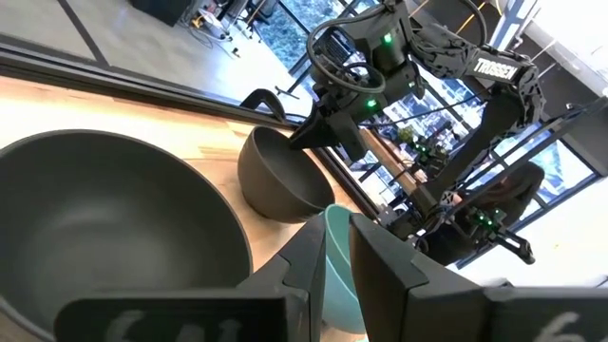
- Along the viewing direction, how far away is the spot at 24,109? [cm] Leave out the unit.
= 26
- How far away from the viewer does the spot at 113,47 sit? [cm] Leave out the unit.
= 208
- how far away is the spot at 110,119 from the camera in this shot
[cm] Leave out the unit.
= 33
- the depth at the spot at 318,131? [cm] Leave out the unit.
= 45
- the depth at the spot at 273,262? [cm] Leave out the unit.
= 7
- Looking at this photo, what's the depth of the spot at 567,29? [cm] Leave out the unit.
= 331
